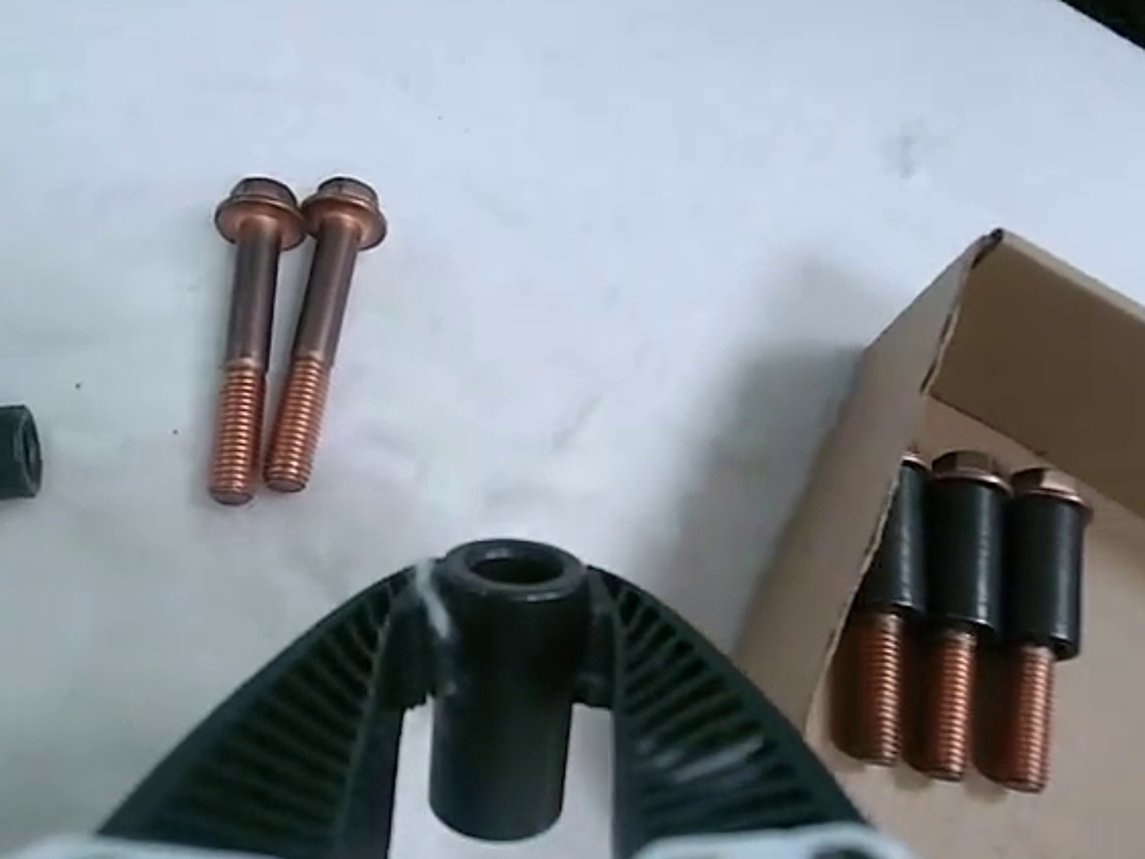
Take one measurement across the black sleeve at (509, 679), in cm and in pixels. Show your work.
Real size ≈ 4.2 cm
Opposite edges: (509, 541), (509, 841)
Apparent size = 841 − 541 = 300 px
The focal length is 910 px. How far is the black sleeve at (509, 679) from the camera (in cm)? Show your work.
Distance = focal length × real size ÷ apparent size = 910 × 4.2 ÷ 300 = 12.7 cm
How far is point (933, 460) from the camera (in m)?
0.237
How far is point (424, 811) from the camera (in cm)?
18.0
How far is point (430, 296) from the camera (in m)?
0.230
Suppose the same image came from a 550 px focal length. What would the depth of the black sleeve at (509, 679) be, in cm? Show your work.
Distance = focal length × real size ÷ apparent size = 550 × 4.2 ÷ 300 = 7.7 cm
